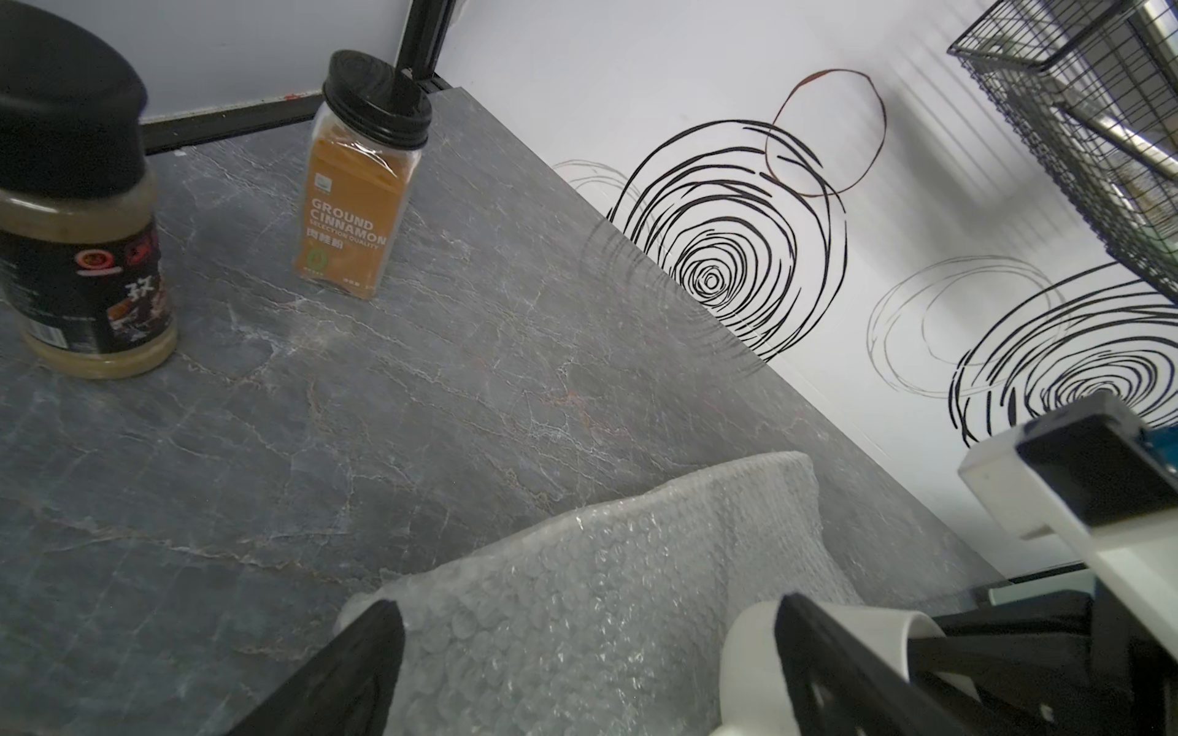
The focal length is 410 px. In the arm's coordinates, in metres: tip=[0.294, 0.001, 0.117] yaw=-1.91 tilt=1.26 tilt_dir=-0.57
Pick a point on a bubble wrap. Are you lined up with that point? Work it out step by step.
Bubble wrap: at (566, 632)
Where the gripper would land if lowered vertically: (415, 669)
Gap right in the image ≈ 0.072 m
Gap up in the image ≈ 0.019 m
Image right, in the arm's axes = (cos(yaw), sin(yaw)) = (cos(-1.91), sin(-1.91)) = (-0.333, -0.943)
Image up, in the arm's axes = (-sin(yaw), cos(yaw)) = (0.943, -0.333)
Move = gap right * image right + gap up * image up = 0.072 * (-0.333, -0.943) + 0.019 * (0.943, -0.333) = (-0.006, -0.074) m
New position = tip + move = (0.294, 0.001) + (-0.006, -0.074) = (0.288, -0.073) m
Distance to move = sqrt((-0.006)^2 + (-0.074)^2) = 0.074 m
Lined up (within 0.02 m)? 0.074 >= 0.02, so no
